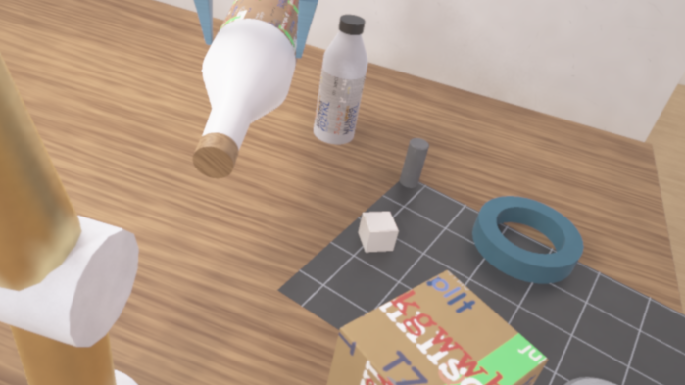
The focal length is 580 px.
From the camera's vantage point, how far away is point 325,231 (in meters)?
0.617

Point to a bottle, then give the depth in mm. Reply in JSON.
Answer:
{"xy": [246, 73], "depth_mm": 464}

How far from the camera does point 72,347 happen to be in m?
0.308

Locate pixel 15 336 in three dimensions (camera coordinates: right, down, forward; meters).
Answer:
(-0.172, 0.076, 0.303)

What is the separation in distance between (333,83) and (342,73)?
1.8 centimetres

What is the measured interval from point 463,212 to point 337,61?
0.230 meters

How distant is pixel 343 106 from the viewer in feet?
2.353

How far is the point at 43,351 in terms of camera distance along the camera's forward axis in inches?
11.96

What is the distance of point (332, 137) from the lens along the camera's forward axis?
745mm

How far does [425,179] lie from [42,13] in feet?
2.197

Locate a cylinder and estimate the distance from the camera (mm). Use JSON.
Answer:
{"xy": [414, 163], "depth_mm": 677}

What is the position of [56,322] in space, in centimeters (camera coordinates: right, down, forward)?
(-13.4, 6.1, 27.0)

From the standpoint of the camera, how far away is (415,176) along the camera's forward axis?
0.690m

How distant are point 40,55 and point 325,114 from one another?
425mm

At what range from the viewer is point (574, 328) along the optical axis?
0.562 metres

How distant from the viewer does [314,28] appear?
1.041 meters
